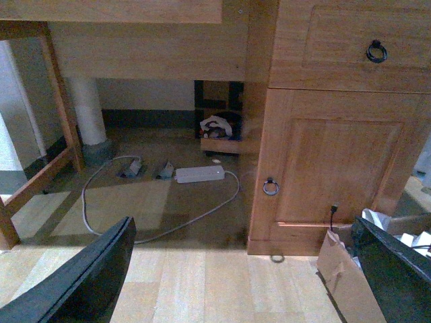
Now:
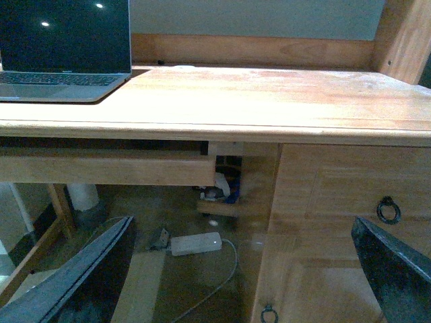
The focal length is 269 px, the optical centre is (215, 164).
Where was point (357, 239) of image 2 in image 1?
on the gripper
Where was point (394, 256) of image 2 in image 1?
on the gripper
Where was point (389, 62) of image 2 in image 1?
hidden
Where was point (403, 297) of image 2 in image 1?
on the gripper
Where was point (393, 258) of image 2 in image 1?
on the gripper
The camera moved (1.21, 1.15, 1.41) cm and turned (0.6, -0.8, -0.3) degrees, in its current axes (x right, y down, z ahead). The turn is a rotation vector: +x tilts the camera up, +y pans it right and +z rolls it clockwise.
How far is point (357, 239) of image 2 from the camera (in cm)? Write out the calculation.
In image 1: it moves with the camera, so can't triangulate
Depth ≈ 9.7 cm
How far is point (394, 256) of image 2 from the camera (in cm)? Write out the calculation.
In image 1: it moves with the camera, so can't triangulate
Depth ≈ 7.9 cm
